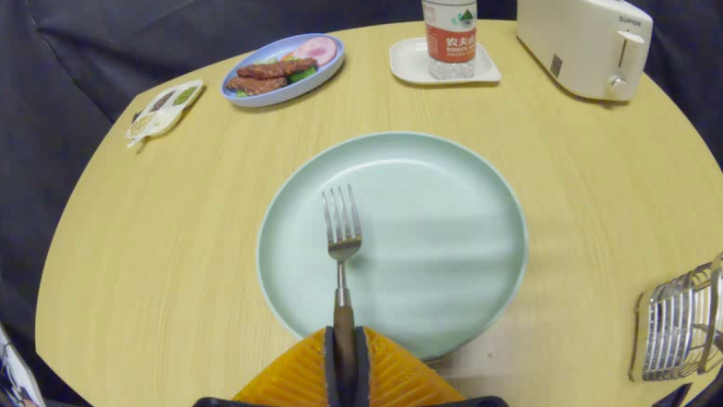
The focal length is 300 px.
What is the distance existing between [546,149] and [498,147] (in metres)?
0.056

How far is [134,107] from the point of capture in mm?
563

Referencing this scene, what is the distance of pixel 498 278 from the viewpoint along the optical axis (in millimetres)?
199

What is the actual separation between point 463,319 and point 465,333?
14mm

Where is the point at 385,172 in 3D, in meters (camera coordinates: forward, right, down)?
(0.281, 0.022, -0.034)

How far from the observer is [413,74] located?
0.369 metres

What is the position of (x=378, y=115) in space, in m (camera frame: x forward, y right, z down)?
(0.339, 0.021, -0.119)

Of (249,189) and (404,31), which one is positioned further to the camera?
(404,31)

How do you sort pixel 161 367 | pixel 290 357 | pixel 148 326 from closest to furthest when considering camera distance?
1. pixel 290 357
2. pixel 161 367
3. pixel 148 326

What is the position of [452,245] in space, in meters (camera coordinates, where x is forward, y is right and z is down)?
(0.227, 0.072, 0.039)

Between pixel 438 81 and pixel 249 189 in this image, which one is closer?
pixel 249 189

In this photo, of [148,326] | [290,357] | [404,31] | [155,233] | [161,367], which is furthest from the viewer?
[404,31]

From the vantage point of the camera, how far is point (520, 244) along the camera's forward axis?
0.644 feet

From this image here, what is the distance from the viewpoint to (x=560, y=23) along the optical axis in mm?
223

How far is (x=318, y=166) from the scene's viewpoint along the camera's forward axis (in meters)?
0.279

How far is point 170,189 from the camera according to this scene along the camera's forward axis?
0.342m

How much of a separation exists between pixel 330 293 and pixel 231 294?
0.097 meters

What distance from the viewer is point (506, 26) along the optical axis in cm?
42.5

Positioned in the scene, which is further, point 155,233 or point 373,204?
point 155,233

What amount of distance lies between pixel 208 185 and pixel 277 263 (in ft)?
0.550

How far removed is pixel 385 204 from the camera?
26.2cm

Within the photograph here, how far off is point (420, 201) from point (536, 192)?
4.38 inches

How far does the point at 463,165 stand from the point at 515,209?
2.71 inches
